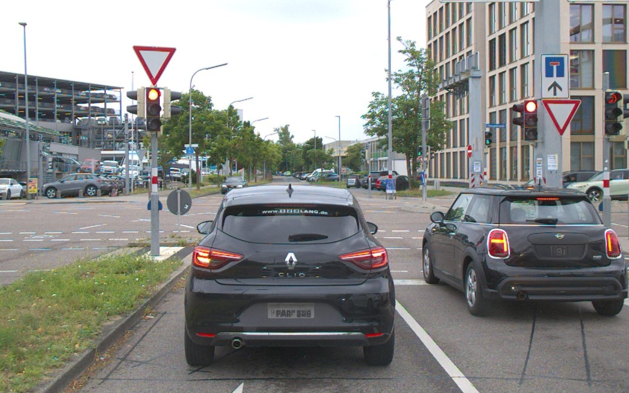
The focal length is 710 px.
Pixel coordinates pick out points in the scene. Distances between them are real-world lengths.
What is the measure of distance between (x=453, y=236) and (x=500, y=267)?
1.94ft

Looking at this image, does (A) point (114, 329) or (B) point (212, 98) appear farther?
(B) point (212, 98)

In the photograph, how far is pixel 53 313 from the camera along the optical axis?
6907mm

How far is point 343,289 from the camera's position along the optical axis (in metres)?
5.42

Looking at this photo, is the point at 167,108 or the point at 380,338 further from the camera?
the point at 167,108

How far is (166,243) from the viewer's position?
51.8 feet

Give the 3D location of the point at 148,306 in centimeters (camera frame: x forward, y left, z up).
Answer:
(790, 186, -117)

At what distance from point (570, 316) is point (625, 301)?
143 cm

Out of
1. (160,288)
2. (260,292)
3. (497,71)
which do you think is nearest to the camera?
(260,292)

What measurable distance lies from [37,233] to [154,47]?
8.26 metres

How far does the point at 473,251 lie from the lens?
25.9 feet

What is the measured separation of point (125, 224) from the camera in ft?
73.0

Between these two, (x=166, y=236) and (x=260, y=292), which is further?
(x=166, y=236)

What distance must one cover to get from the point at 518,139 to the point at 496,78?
824cm

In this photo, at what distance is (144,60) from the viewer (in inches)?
531

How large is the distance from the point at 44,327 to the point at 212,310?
6.88 ft

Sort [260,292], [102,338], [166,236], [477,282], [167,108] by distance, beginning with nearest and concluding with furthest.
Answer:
[260,292] → [102,338] → [477,282] → [166,236] → [167,108]

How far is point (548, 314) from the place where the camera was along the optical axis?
8.05m

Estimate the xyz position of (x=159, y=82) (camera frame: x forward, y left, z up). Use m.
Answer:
(13.64, 3.02, 2.12)

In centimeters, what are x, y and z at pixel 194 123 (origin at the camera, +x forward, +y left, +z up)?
(5437, 929, 541)

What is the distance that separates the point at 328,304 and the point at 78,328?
8.01 feet

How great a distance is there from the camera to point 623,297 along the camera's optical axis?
28.3 ft

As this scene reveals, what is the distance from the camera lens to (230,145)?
6694 cm
